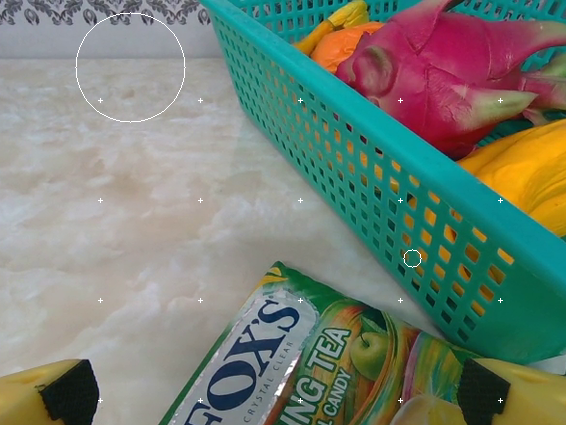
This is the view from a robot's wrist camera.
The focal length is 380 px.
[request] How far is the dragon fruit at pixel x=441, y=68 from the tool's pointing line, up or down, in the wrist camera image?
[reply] 6.5 cm up
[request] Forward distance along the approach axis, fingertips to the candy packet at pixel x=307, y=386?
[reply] 3.9 cm
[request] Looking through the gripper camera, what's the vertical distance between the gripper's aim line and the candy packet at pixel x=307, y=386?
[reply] 4.5 cm down
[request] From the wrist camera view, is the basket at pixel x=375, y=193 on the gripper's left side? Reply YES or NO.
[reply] NO
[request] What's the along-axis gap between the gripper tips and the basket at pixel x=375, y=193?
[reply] 10.0 cm
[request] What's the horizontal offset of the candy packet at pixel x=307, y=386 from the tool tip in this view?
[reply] 1.1 cm right
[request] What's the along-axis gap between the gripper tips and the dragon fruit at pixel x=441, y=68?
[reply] 16.8 cm
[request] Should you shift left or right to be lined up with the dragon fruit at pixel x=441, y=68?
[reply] Right
